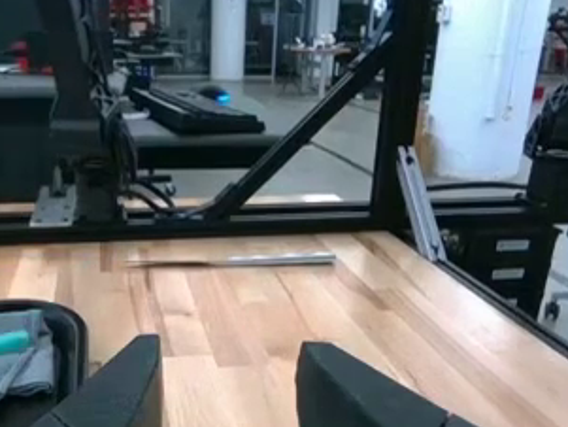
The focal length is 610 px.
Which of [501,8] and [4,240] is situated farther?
[501,8]

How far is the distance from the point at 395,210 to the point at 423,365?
301mm

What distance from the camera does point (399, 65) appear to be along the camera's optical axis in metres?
0.723

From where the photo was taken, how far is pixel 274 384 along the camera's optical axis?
0.446 metres

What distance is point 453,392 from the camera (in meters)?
0.456

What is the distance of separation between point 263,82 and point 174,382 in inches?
170.75

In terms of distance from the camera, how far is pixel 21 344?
42.0 centimetres

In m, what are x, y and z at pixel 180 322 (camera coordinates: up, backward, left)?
(-0.094, -0.517, 0.090)

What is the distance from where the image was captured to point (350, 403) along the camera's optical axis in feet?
0.267

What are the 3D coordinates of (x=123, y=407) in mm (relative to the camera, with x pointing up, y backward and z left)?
(-24, -73, 20)

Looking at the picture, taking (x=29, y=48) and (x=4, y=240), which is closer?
(x=4, y=240)

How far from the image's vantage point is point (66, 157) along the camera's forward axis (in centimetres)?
64.3

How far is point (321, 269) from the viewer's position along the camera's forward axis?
64.5 cm

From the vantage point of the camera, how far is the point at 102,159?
66.5 cm

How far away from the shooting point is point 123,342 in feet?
1.569

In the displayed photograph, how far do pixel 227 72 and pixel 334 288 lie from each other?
4.135 meters

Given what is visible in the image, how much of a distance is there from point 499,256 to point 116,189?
1.578ft

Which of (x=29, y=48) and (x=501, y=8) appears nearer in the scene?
(x=29, y=48)

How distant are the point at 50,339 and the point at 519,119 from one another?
370.6 cm

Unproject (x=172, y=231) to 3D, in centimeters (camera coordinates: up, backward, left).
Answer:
(-2.1, -69.9, 13.0)

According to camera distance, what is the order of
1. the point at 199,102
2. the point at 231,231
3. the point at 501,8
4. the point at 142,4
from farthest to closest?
the point at 142,4
the point at 501,8
the point at 199,102
the point at 231,231

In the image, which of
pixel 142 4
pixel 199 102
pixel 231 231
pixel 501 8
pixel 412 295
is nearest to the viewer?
pixel 412 295

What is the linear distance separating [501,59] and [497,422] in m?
3.454
